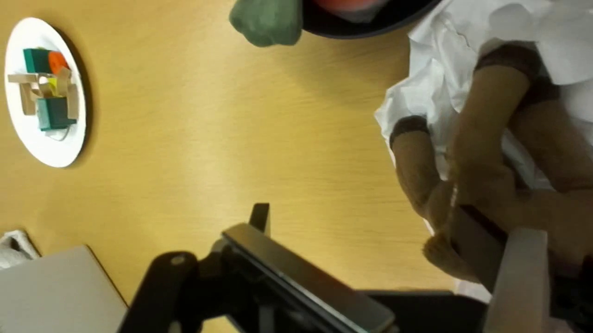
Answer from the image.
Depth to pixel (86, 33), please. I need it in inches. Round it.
19 inches

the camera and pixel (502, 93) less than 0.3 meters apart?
yes

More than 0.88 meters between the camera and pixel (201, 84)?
no

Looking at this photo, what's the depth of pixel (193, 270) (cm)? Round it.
10 centimeters

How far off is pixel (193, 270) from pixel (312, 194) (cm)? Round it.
25 centimeters

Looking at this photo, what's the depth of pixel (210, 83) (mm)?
382 millimeters

